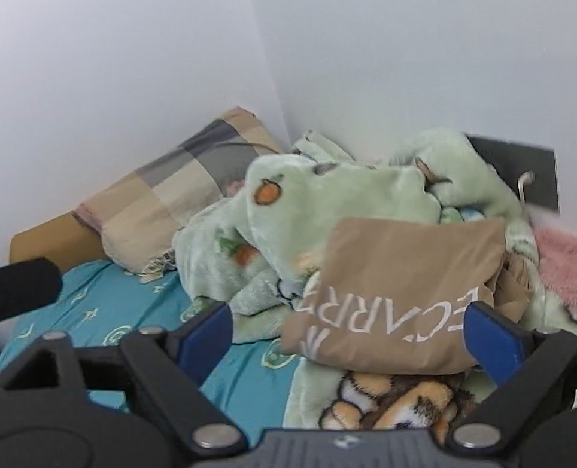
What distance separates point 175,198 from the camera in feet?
4.220

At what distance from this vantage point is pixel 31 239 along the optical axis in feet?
4.449

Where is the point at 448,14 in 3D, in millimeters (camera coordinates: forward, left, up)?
(558, -226, 318)

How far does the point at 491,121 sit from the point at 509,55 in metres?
0.113

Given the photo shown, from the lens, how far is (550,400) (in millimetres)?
65

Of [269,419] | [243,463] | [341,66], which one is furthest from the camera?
[341,66]

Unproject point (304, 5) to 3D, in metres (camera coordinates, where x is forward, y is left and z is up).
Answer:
(1.007, -0.029, 0.567)

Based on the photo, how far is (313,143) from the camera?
1167 millimetres

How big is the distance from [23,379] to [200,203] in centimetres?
123.7

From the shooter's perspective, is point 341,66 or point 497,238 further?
point 341,66

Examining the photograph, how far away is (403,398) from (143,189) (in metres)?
1.123

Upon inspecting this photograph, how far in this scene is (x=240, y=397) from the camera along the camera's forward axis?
0.653 m

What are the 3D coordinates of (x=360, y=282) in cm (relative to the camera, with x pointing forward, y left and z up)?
(43.4, -7.0, -4.8)

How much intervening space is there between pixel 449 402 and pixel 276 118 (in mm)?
1335

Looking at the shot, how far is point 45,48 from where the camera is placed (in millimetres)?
1269

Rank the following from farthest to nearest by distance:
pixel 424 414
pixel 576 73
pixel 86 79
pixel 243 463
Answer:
pixel 86 79 > pixel 576 73 > pixel 424 414 > pixel 243 463

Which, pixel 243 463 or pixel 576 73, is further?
pixel 576 73

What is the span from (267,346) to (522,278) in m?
0.446

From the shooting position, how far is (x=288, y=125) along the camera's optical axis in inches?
60.96

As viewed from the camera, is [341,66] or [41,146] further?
[41,146]

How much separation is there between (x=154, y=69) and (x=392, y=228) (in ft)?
3.968

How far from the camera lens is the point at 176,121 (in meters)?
1.467

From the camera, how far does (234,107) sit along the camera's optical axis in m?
1.508
